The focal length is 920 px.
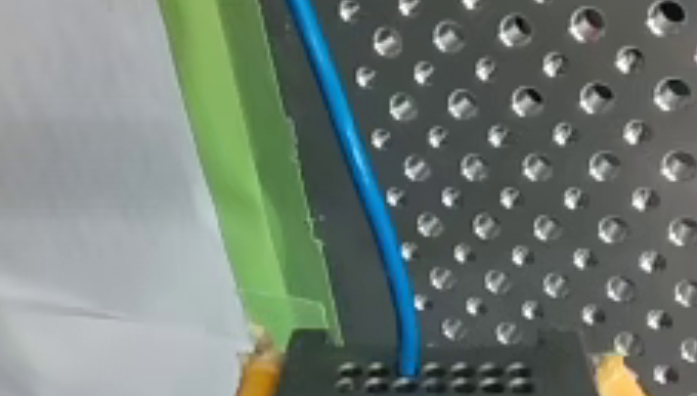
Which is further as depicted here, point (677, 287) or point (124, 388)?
point (124, 388)

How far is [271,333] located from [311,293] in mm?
31

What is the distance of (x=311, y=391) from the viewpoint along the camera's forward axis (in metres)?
0.115

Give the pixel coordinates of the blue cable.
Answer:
(339, 108)

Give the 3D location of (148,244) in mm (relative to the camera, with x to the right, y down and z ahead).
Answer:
(-80, 19, 377)

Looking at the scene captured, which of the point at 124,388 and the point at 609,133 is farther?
the point at 124,388

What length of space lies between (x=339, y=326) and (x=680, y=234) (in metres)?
0.134

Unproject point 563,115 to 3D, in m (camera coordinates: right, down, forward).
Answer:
(0.059, -0.023, 0.254)

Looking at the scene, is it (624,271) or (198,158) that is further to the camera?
(198,158)

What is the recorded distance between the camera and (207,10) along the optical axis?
301 millimetres

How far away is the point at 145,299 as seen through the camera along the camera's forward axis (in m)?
0.398

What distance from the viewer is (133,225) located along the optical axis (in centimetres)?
37.7

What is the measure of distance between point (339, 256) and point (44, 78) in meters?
0.135

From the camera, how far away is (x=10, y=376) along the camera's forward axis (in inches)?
20.25

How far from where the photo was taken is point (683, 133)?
0.239 m

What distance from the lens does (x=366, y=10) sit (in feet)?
0.889

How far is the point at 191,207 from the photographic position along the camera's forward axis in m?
0.350

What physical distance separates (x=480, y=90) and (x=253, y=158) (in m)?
0.092
